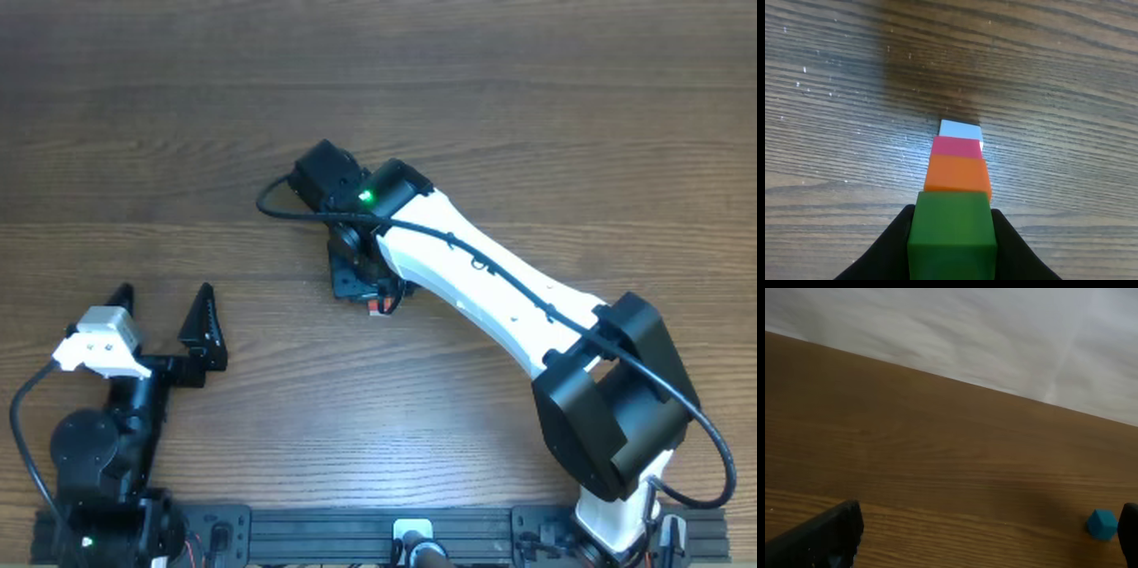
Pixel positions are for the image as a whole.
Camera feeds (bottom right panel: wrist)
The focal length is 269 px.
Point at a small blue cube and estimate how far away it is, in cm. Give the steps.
Location: (1102, 523)
Edges: (1100, 539), (1104, 509)
Span in pixels = √((1104 − 1100)² + (539 − 509)²) = 30 px
Actual span ≈ 3.7 cm
Distance from the camera = focal length × actual span ÷ span in pixels = 269 × 3.7 ÷ 30 = 33.2 cm
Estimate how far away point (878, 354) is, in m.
0.586
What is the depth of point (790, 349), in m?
0.509
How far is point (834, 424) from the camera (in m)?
0.372
